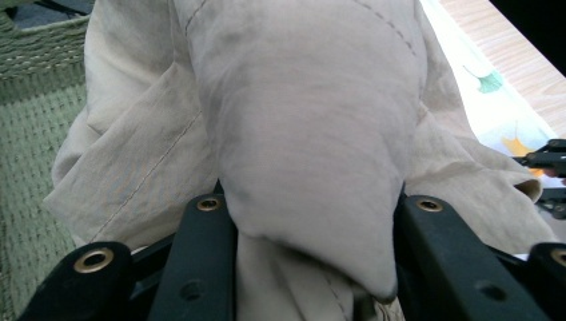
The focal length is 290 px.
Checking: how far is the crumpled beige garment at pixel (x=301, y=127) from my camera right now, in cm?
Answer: 6.7 centimetres.
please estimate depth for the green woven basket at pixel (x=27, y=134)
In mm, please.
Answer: 346 millimetres.
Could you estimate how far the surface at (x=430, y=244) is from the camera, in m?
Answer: 0.063 metres.
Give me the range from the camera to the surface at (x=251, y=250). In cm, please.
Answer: 6.5 centimetres.
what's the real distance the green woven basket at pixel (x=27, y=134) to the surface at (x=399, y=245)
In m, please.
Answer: 0.436 metres.
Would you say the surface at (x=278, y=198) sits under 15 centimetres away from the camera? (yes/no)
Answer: Yes.
